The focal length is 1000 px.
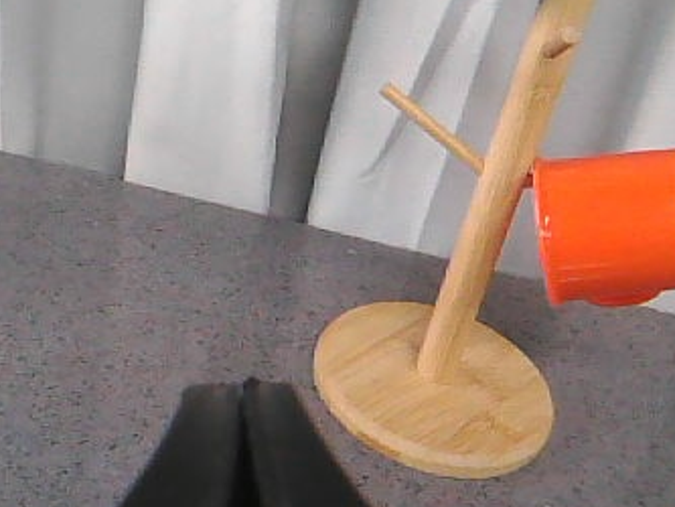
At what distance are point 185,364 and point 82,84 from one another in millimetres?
258

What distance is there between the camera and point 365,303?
0.625 meters

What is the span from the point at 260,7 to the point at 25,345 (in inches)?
9.74

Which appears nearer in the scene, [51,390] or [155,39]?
[51,390]

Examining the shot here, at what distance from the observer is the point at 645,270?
47.8 centimetres

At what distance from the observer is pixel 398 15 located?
0.606 m

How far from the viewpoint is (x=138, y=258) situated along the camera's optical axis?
2.003 ft

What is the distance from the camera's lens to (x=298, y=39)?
2.132 ft

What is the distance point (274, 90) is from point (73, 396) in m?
0.246

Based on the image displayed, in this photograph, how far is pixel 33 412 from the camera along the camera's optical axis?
0.482m

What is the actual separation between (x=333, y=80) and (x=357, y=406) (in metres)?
0.255

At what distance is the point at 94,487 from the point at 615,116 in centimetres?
39.8

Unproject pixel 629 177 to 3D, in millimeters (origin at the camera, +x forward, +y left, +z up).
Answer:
(474, -133, 35)

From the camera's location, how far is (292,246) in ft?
2.163

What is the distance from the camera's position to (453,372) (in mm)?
559

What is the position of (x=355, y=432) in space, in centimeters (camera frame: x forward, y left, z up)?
(51.9, -0.9, -9.2)

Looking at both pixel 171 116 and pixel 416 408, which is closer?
pixel 416 408

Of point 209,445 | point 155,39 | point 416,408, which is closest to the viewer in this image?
point 209,445

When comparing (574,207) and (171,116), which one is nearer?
(574,207)

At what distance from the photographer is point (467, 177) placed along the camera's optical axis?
2.185 ft

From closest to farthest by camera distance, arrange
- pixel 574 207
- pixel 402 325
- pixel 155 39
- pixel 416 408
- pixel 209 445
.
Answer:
1. pixel 209 445
2. pixel 574 207
3. pixel 416 408
4. pixel 402 325
5. pixel 155 39

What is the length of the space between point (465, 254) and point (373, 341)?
8.7 cm

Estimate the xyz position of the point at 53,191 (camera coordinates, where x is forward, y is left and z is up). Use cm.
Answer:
(65.4, 19.0, 4.1)
